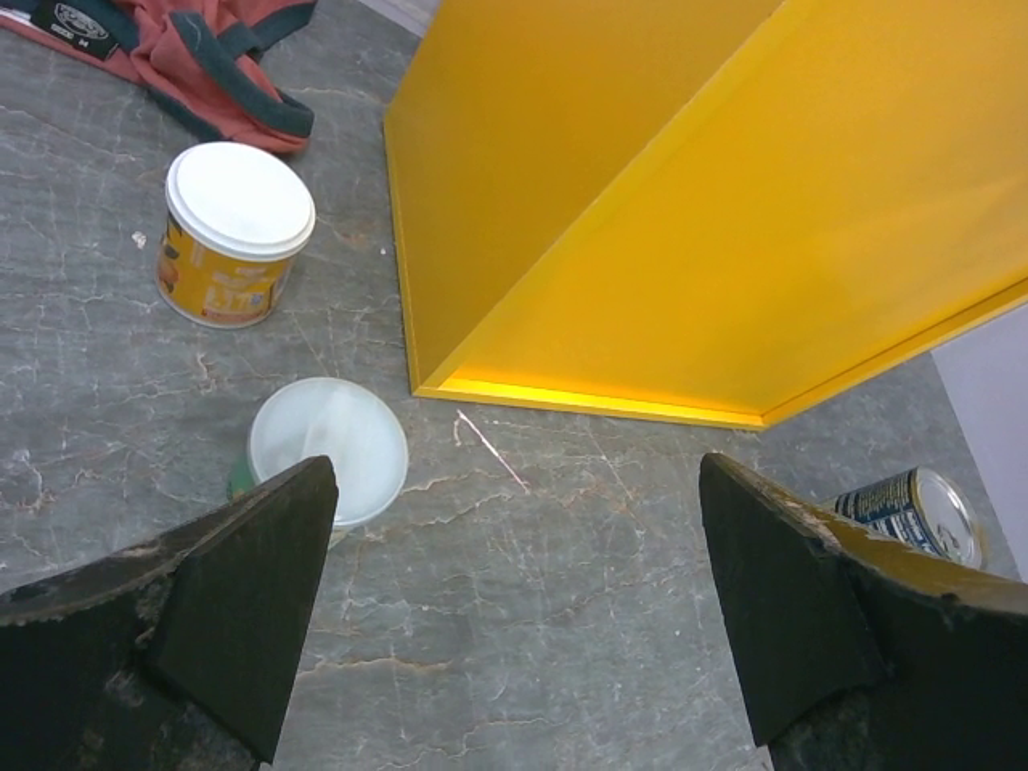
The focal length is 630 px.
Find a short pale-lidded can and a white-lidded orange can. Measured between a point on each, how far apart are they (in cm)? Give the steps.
Short pale-lidded can: at (916, 506), depth: about 44.7 cm
White-lidded orange can: at (241, 208), depth: about 29.1 cm
Difference across the image: about 44.8 cm
Depth difference = 44.7 - 29.1 = 15.6 cm
Total distance = sqrt(difference across the image^2 + depth difference^2) = sqrt(44.8^2 + 15.6^2) = 47.4 cm
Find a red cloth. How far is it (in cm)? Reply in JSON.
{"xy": [183, 57], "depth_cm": 34.5}
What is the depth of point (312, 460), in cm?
13.8
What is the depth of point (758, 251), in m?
0.319
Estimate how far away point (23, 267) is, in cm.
29.7
